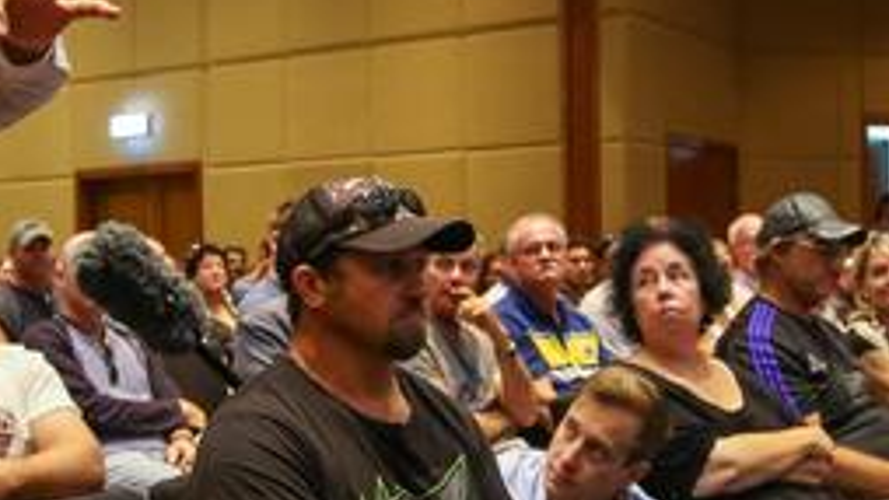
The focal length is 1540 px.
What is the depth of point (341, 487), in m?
1.568
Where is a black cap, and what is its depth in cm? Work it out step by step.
Pixel: (362, 225)
Endpoints: (281, 229), (467, 222)
Span in pixels = √((467 - 281)² + (229 - 222)²) = 186 px
Real span ≈ 20.6 cm
Distance from the camera = focal length × real span / span in pixels = 1540 × 20.6 / 186 = 170.6 cm
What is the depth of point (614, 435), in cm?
193.9
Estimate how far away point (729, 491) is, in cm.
226.0
